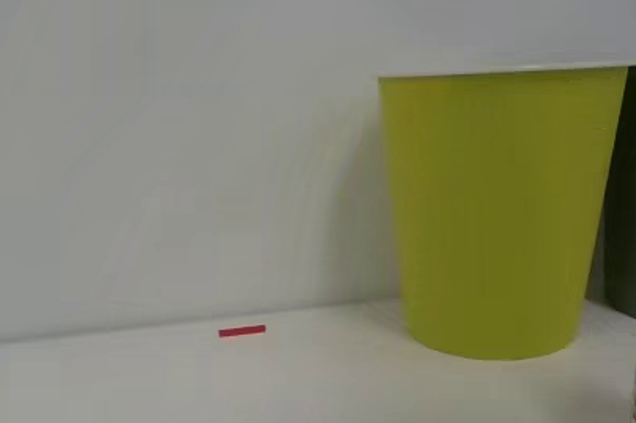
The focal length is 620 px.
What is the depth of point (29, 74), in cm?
53.0
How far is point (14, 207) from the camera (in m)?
0.565
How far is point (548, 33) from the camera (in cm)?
61.0
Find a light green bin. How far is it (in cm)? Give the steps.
Position in the image: (496, 209)
Edges: (503, 74), (516, 357)
Apparent size = √((516 − 503)² + (357 − 74)²) = 283 px
True size ≈ 22.5 cm
Depth = focal length × true size ÷ apparent size = 620 × 22.5 ÷ 283 = 49.3 cm
